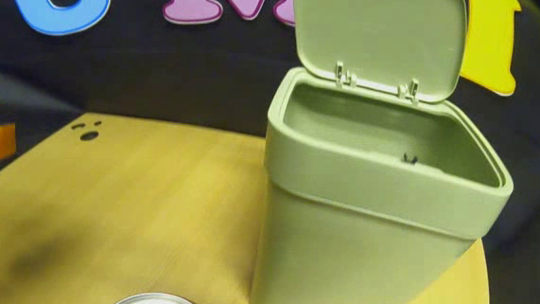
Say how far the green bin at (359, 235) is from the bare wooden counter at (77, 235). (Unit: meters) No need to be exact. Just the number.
0.46

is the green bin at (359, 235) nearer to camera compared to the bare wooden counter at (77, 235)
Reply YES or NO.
YES

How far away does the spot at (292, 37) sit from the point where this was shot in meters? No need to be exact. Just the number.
0.54

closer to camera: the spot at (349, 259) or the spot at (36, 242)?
spot at (349, 259)

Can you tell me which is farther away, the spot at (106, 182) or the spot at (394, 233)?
spot at (106, 182)

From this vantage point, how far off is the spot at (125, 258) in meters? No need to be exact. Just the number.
0.41

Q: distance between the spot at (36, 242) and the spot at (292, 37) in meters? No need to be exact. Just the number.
0.64

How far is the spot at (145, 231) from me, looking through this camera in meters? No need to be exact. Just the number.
0.47

